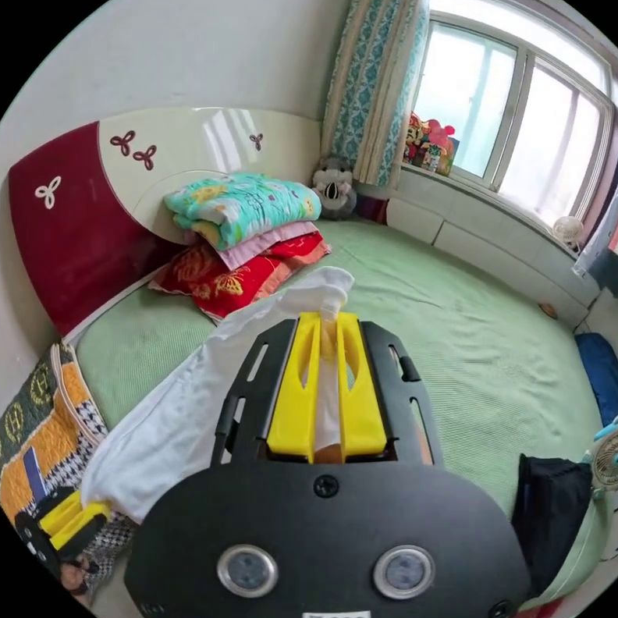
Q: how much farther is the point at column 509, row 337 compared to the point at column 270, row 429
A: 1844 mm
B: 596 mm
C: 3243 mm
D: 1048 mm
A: B
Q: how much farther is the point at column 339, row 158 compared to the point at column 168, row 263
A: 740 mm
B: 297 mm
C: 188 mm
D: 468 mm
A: D
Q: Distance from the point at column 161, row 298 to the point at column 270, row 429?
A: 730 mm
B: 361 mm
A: A
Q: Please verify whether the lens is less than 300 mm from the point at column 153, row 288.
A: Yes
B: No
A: B
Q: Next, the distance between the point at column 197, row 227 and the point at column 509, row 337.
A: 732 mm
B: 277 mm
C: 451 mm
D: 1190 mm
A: D
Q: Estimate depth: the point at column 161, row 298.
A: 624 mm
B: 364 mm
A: A
